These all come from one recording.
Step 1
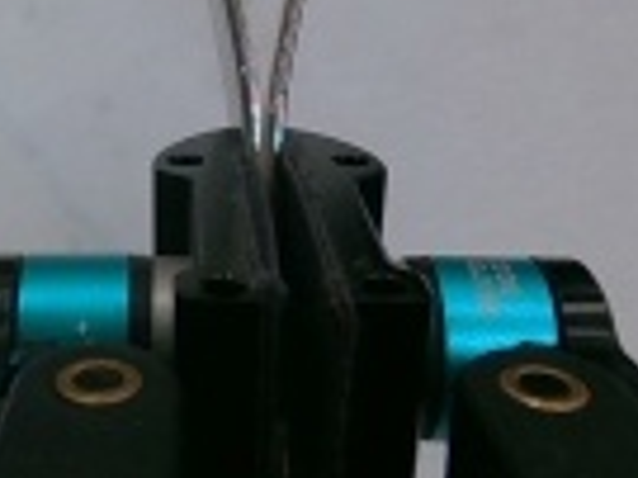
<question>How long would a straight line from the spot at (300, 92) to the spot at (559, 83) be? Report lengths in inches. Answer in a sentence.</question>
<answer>A straight line from the spot at (300, 92) to the spot at (559, 83) would be 2.4 in long.</answer>
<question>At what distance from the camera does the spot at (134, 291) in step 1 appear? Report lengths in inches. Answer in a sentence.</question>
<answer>Seen from the camera, the spot at (134, 291) in step 1 lies at a depth of 3.3 in.</answer>
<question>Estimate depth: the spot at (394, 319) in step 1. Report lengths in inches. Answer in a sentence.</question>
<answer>From where the picture was taken, the spot at (394, 319) in step 1 is about 3.2 in away.</answer>
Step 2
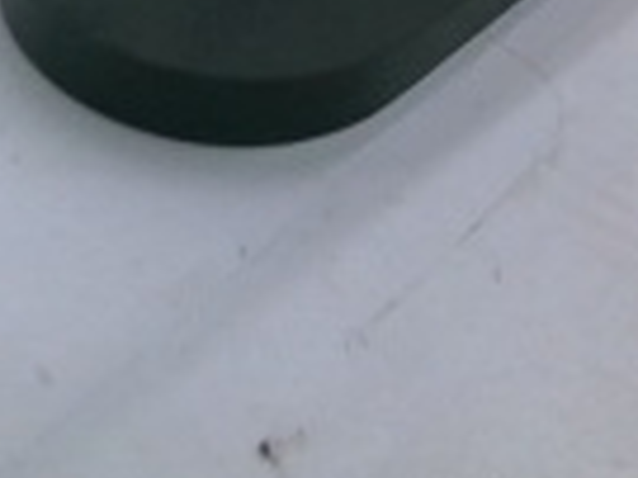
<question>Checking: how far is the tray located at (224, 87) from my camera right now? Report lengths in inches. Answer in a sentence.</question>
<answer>From the lens, the tray located at (224, 87) is about 11.1 in away.</answer>
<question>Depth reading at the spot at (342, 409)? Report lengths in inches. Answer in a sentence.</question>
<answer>The camera's distance to the spot at (342, 409) comes out to 10.3 in.</answer>
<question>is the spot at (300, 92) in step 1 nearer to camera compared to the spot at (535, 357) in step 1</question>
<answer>No.</answer>
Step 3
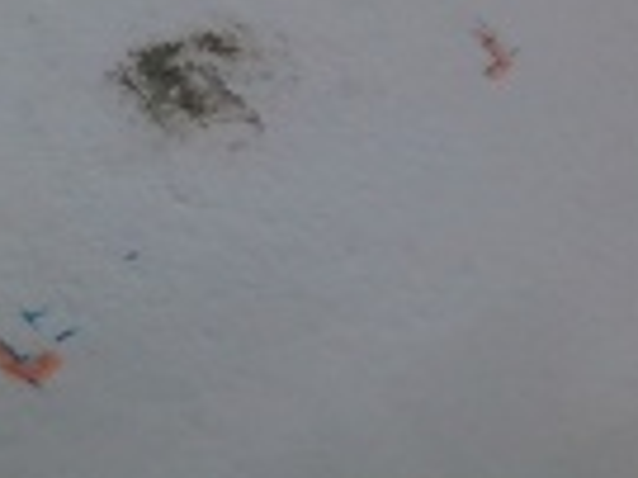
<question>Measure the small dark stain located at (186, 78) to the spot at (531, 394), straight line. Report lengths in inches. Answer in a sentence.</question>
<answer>The straight-line distance between the small dark stain located at (186, 78) and the spot at (531, 394) is 2.7 in.</answer>
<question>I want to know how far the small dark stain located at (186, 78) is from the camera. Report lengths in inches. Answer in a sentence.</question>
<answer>The z-distance from the camera to the small dark stain located at (186, 78) is 6.2 in.</answer>
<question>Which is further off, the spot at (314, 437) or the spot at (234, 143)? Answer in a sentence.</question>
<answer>Comparing the spot at (314, 437) with the spot at (234, 143), the object at greater depth is the spot at (234, 143).</answer>
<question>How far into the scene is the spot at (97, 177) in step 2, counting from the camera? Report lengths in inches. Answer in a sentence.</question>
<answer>The range from the camera to the spot at (97, 177) in step 2 is 11.3 in.</answer>
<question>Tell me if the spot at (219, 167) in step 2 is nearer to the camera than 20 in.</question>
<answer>Yes.</answer>
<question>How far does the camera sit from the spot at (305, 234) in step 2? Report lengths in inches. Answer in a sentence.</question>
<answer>The depth of the spot at (305, 234) in step 2 is 11.5 in.</answer>
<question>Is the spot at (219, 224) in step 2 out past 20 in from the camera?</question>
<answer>No.</answer>
